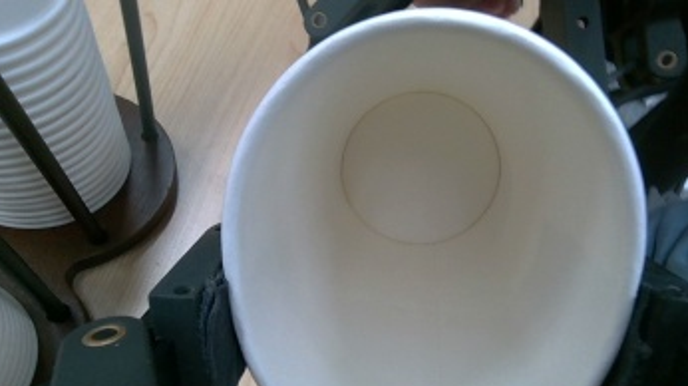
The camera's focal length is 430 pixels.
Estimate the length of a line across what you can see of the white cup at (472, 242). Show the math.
Physical size ≈ 6.9 cm
Opposite edges: (223, 242), (643, 242)
Apparent size = 643 - 223 = 420 px
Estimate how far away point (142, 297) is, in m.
0.203
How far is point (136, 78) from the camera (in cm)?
19.7
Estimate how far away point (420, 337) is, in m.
0.100
